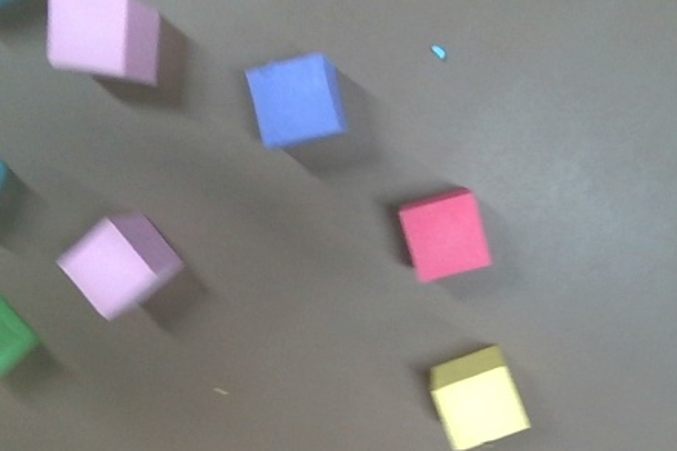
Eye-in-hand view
[request] How broad is the red block in centimeters?
[reply] around 6cm
